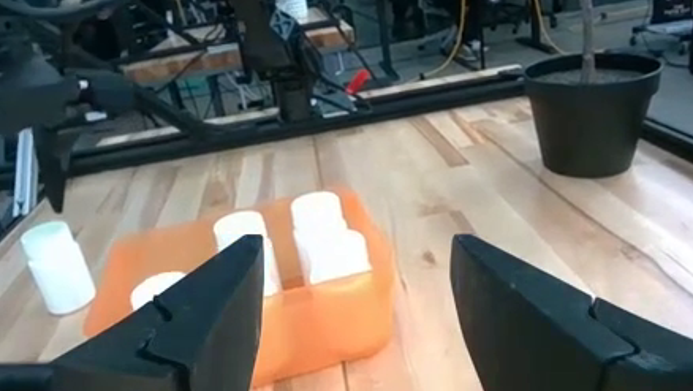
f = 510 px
Prompt: closest to cam between the point at column 157, row 86 and the point at column 383, row 27?
(1) the point at column 157, row 86 (2) the point at column 383, row 27
Response: 1

Prompt: closest to cam between the point at column 496, row 225 and the point at column 543, row 162?
(1) the point at column 543, row 162 (2) the point at column 496, row 225
Response: 2

Prompt: closest to cam between the point at column 391, row 222 and the point at column 189, row 141?
(1) the point at column 189, row 141 (2) the point at column 391, row 222
Response: 2

Prompt: Depth of the point at column 170, row 170 from the viewer?
(1) 102.9 cm (2) 70.5 cm
Response: 2

Prompt: How far apart are the point at column 496, row 225 and the point at column 189, row 141 in real space, point to point?
(1) 79.9 cm (2) 47.9 cm
Response: 2

